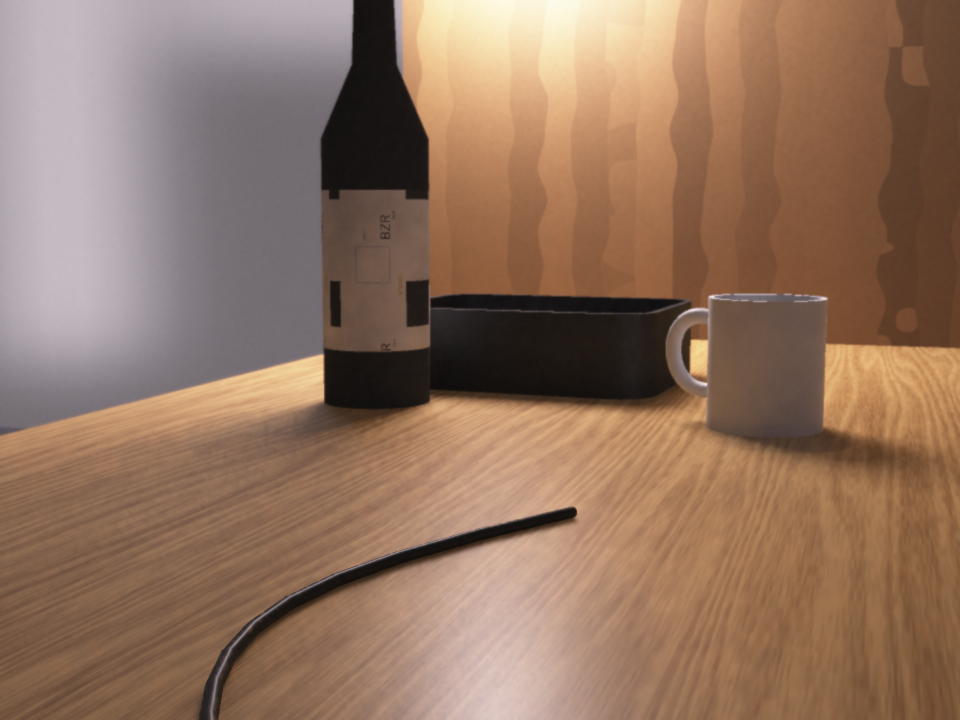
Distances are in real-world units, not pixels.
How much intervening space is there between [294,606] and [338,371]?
1.494 feet

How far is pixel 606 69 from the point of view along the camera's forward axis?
1.345 meters

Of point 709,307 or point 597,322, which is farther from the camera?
point 597,322

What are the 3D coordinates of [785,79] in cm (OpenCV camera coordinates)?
(31.2, -28.6, 129.1)

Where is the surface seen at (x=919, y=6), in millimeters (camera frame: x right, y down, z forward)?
(433, -348, 1246)

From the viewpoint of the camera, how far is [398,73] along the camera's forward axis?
875mm

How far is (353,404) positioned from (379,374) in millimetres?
28

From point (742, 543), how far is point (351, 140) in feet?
1.464

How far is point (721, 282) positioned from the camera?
133.4 centimetres

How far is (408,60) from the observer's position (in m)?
1.411

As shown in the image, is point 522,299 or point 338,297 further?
point 522,299

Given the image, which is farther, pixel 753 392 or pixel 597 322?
pixel 597 322

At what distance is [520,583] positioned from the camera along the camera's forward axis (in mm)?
463

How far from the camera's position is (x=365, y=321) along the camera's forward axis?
0.865 meters

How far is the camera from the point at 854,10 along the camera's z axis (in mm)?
1264

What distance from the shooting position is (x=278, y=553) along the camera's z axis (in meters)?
0.503

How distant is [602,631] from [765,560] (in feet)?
0.364
